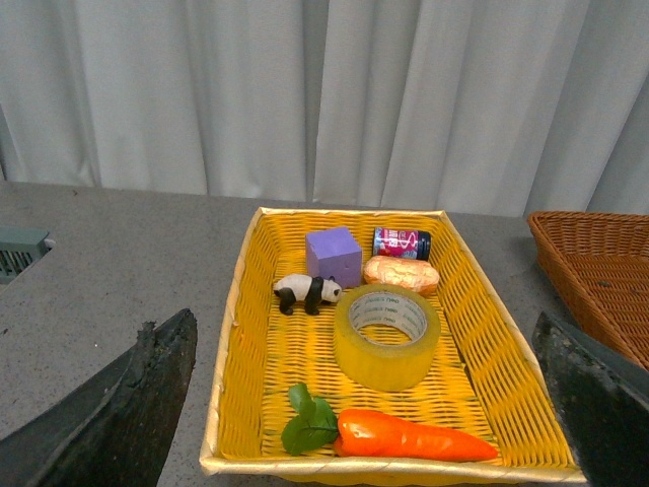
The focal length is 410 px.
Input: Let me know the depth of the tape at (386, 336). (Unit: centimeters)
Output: roughly 46.9 cm
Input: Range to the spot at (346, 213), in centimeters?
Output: roughly 59.3 cm
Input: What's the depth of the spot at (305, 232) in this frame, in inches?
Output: roughly 23.5 in
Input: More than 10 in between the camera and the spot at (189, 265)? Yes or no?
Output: yes
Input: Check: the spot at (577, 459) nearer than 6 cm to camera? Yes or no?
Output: no
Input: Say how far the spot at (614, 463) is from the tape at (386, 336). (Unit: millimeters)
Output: roughly 399 mm
